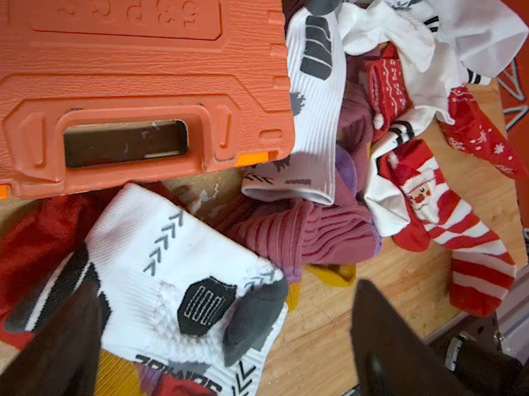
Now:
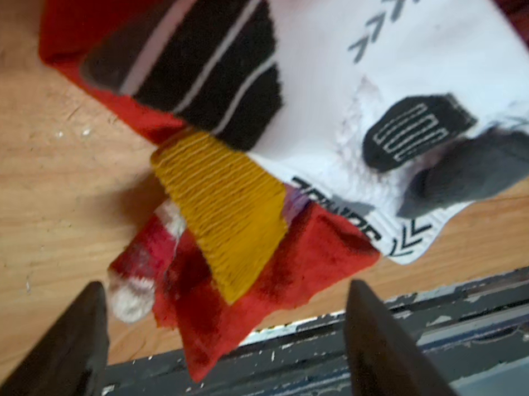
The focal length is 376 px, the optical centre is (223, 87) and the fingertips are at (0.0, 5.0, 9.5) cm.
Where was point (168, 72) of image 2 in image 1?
[48, 312]
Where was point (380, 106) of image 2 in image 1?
[178, 294]
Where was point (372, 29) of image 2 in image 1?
[155, 257]
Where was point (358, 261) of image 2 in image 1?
out of view
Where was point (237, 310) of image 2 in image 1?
out of view
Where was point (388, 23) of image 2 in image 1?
[163, 251]
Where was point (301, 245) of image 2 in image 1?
out of view
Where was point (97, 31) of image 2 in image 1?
[11, 301]
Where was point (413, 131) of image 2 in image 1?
[204, 303]
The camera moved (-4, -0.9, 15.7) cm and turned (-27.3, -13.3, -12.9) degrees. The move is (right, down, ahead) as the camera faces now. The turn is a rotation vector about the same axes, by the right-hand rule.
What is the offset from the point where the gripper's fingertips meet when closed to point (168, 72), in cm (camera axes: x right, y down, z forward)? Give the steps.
In image 1: (48, 312)
Lens distortion: small, but non-square pixels can throw off triangulation
Estimated depth ≈ 9.7 cm
Right of the camera = (x - centre x) × depth / focal length = (168 - 223) × 9.7 / 376 = -1.4 cm
Down from the camera = (y - centre y) × depth / focal length = (72 - 87) × 9.7 / 376 = -0.4 cm
Offset = (right, down, depth) - fingertips = (-1.4, -0.4, 9.7) - (0.0, 5.0, 9.5) = (-1.4, -5.4, 0.2) cm
If I closed now, would that point be between the fingertips? no
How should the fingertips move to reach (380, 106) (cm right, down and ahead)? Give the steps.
In image 1: (178, 294)
Lens distortion: small
With the camera's turn undone = (178, 294) rotated by (27.3, 13.3, 12.9) degrees = (246, 93)
Disparity in x = 246 - 380 = -134 px
Pixels from centre = 246 - 223 = 23 px
Depth = (focal length × move right - pixels from centre × move ahead) / disparity = (376 × (-4) - 23 × 15.7) / (-134) = (-1504 - 361.1) / (-134) = -1865.1 / (-134) = 13.9 cm
Right of the camera = (x - centre x) × depth / focal length = (380 - 223) × 13.9 / 376 = 5.8 cm
Down from the camera = (y - centre y) × depth / focal length = (106 - 87) × 13.9 / 376 = 0.7 cm
Offset = (right, down, depth) - fingertips = (5.8, 0.7, 13.9) - (0.0, 5.0, 9.5) = (5.8, -4.3, 4.4) cm
If I closed now, would that point be between the fingertips? no
